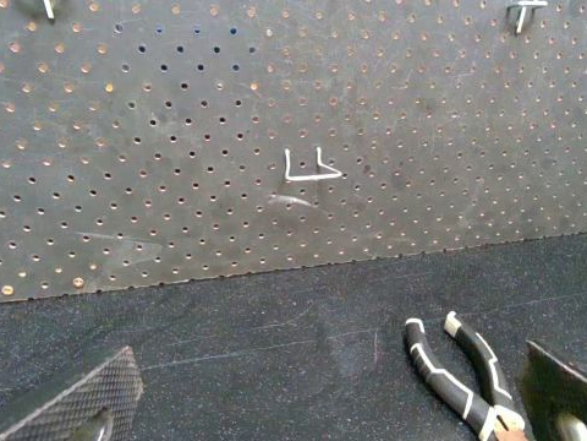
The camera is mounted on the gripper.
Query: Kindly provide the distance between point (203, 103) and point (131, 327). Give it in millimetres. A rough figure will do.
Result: 184 mm
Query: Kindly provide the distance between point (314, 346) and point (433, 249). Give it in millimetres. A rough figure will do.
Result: 183 mm
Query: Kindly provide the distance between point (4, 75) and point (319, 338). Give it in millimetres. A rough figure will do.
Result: 288 mm
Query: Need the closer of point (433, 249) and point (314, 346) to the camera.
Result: Point (314, 346)
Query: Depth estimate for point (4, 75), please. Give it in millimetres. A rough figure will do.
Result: 279 mm
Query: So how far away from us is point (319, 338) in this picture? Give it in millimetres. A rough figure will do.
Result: 308 mm
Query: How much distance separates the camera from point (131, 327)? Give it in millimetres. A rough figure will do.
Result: 321 mm
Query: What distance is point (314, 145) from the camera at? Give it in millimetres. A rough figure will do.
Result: 340 mm
